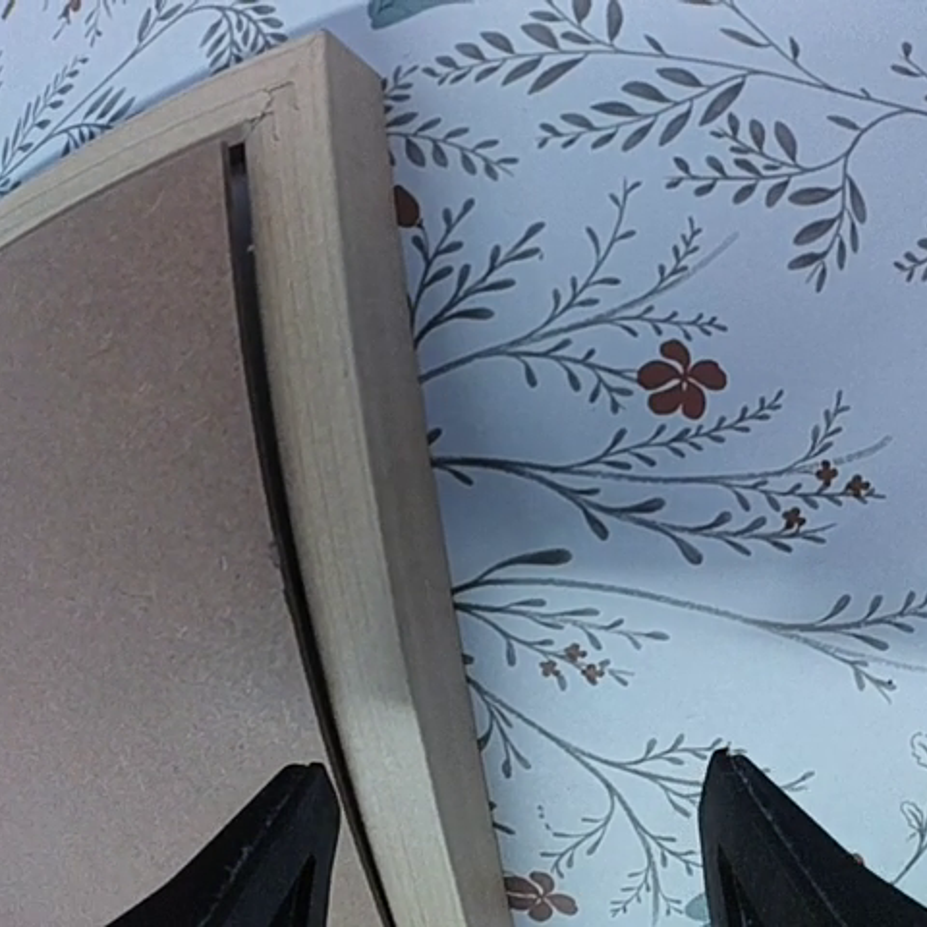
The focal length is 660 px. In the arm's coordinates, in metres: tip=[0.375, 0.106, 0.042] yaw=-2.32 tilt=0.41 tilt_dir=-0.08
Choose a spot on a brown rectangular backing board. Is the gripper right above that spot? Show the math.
Brown rectangular backing board: pixel (97, 690)
Spot straight below the gripper: (560, 693)
Offset right in the picture ≈ -0.098 m
Offset up in the picture ≈ -0.001 m
Picture right, in the arm's axes = (cos(yaw), sin(yaw)) = (cos(-2.32), sin(-2.32)) = (-0.681, -0.732)
Picture up, in the arm's axes = (-sin(yaw), cos(yaw)) = (0.732, -0.681)
Move = offset right × picture right + offset up × picture up = -0.098 × (-0.681, -0.732) + (-0.001) × (0.732, -0.681) = (0.066, 0.072) m
Goal = tip + move = (0.375, 0.106) + (0.066, 0.072) = (0.441, 0.178) m
Length of the move = √(0.066² + 0.072²) = 0.098 m
Lined up (within 0.02 m)? 0.098 ≥ 0.02, so no
